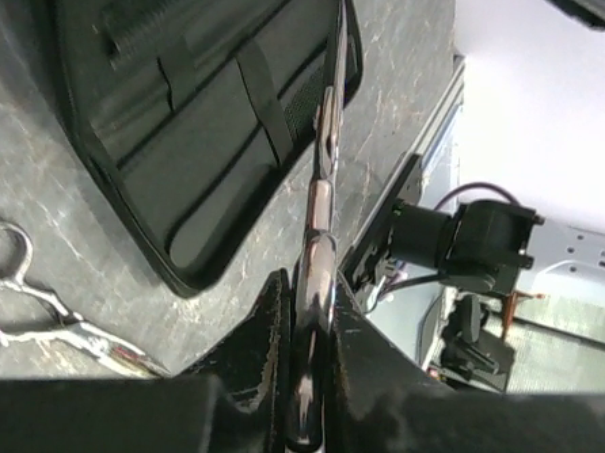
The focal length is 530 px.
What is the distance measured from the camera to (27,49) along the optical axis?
0.18 metres

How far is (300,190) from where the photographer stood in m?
0.39

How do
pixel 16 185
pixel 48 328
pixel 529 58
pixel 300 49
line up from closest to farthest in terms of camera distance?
pixel 16 185 < pixel 48 328 < pixel 300 49 < pixel 529 58

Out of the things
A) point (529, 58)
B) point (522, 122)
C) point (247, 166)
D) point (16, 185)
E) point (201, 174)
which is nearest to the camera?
point (16, 185)

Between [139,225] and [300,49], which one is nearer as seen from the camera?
[139,225]

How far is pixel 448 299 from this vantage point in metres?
1.05

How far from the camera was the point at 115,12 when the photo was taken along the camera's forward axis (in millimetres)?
195

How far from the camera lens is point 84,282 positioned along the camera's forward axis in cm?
23.1

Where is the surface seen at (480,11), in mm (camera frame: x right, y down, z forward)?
(229, -276, 665)

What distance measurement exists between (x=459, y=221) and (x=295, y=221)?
220 mm

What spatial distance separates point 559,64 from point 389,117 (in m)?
0.30

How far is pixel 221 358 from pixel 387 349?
0.03 meters

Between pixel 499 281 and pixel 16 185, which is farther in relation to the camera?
pixel 499 281

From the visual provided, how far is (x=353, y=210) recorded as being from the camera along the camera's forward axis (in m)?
0.50

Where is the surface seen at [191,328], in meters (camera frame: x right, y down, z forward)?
(-0.064, 0.059, 0.312)

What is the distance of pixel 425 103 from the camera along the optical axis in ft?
2.04

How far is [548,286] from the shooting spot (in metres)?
0.51

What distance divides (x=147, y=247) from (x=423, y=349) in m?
0.79

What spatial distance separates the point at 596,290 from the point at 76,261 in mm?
457

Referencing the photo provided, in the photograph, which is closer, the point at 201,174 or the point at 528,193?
the point at 201,174

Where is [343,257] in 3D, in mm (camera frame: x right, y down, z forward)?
(39, 29, 505)

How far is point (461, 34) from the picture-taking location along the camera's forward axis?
70.2cm

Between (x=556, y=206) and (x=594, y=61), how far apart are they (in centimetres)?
25.2
